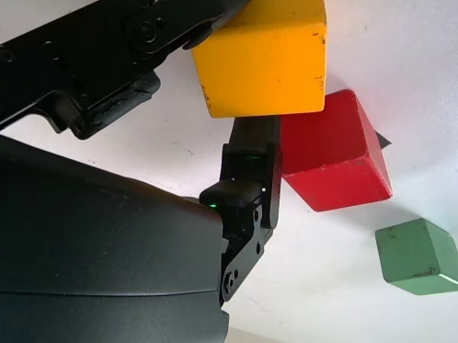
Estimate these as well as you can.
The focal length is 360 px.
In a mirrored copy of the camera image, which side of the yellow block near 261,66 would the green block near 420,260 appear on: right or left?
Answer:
Left.
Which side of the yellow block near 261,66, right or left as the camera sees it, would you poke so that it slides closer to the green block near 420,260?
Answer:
Left.
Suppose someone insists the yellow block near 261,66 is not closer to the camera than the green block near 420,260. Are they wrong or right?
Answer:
Wrong.
